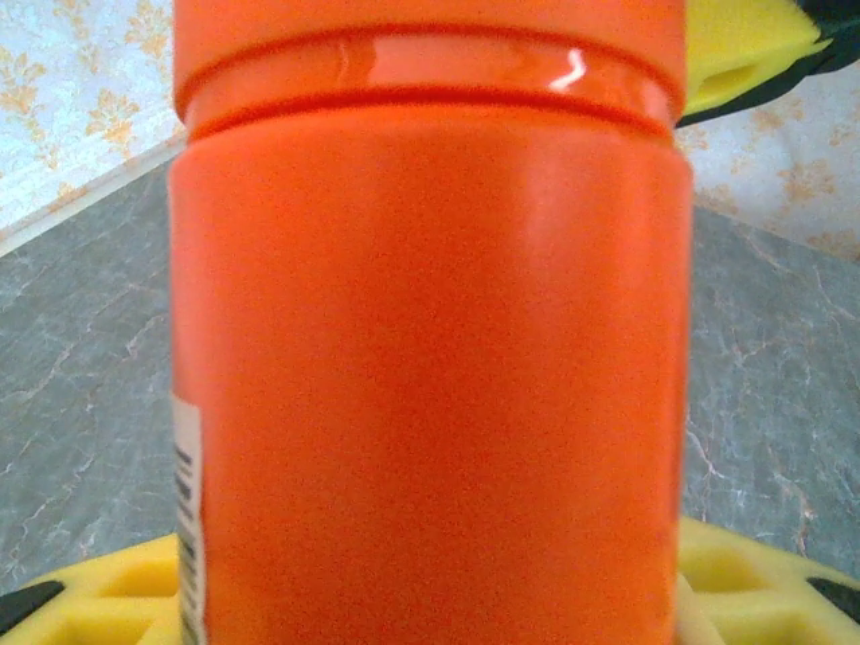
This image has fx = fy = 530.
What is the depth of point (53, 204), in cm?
48.2
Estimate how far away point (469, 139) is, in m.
0.045
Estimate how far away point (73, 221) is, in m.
0.462
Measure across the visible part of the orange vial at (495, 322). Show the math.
Real size ≈ 5.6 cm
Endpoints: (174, 322), (687, 322)
Size in the image = 687 - 174 = 513 px
